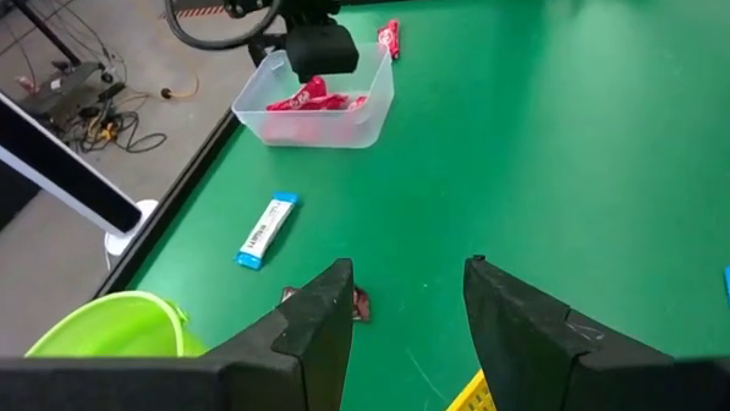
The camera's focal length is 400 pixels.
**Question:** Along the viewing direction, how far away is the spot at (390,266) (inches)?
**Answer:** 14 in

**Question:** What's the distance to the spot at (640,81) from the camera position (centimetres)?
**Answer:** 41 cm

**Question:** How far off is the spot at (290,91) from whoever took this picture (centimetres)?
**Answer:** 57 cm

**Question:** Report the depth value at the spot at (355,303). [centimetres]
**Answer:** 35 cm

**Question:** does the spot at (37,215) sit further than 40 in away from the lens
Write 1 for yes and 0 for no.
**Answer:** 1

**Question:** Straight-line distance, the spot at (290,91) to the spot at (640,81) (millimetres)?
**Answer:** 429 mm

